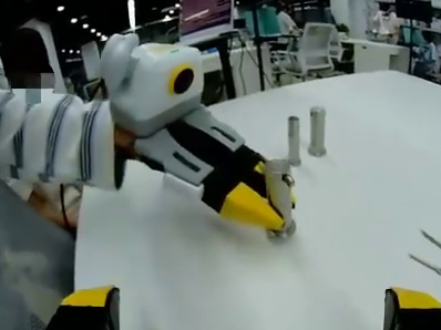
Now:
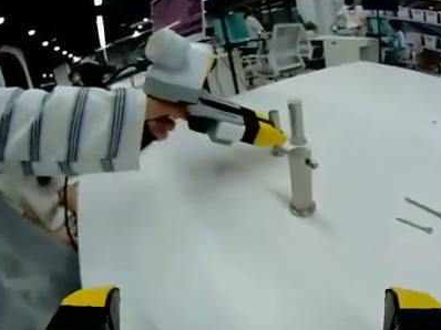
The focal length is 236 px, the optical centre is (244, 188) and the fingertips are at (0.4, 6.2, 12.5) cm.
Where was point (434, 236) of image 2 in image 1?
out of view
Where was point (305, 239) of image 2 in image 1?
[310, 260]
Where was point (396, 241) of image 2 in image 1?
[406, 275]
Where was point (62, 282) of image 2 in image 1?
[59, 267]
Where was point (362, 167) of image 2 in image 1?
[380, 190]
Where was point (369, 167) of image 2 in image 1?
[387, 191]
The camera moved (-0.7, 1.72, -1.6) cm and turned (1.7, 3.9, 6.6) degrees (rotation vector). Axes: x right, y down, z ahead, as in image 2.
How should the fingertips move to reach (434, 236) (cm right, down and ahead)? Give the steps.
Same point in image 1: out of view, so can't triangulate
Depth by eye ≈ 16.2 cm
Right of the camera ≈ 17.7 cm
Down from the camera ≈ 4.5 cm
From the fingertips = (right, down, depth) − fingertips = (17.7, 4.5, 16.2) − (0.4, 6.2, 12.5) = (17.3, -1.7, 3.7) cm
Between the fingers? no
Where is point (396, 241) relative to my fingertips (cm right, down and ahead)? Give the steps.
Same point in image 1: (406, 275)
Lens distortion: too large to triangulate
Depth by eye ≈ 17.3 cm
Right of the camera ≈ 13.4 cm
Down from the camera ≈ 4.7 cm
From the fingertips = (right, down, depth) − fingertips = (13.4, 4.7, 17.3) − (0.4, 6.2, 12.5) = (13.0, -1.5, 4.8) cm
Between the fingers? no
